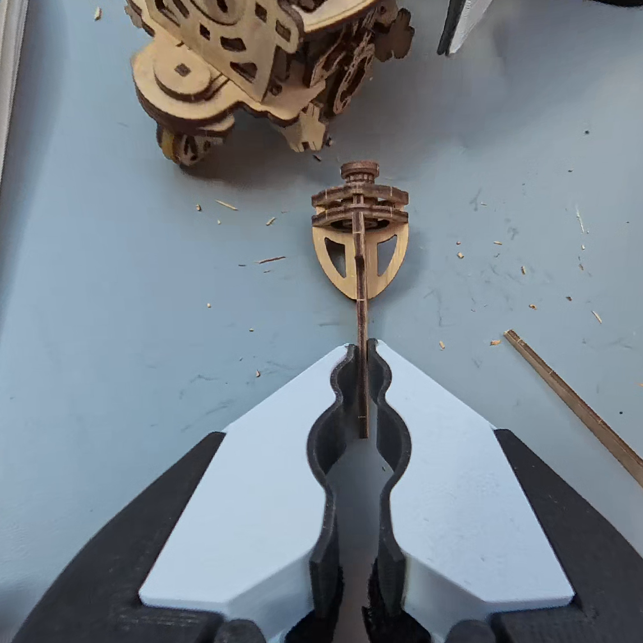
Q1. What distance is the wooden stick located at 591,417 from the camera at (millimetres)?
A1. 164 mm

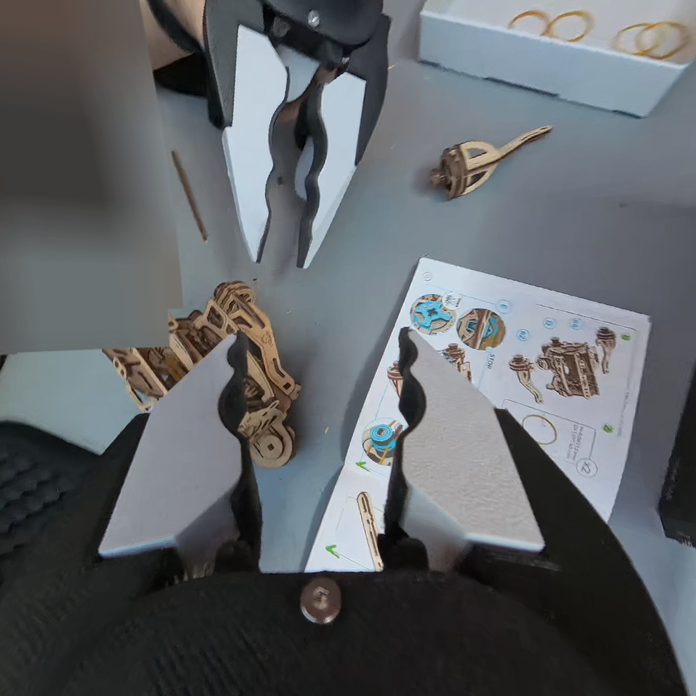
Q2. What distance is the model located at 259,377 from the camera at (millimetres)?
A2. 190 mm

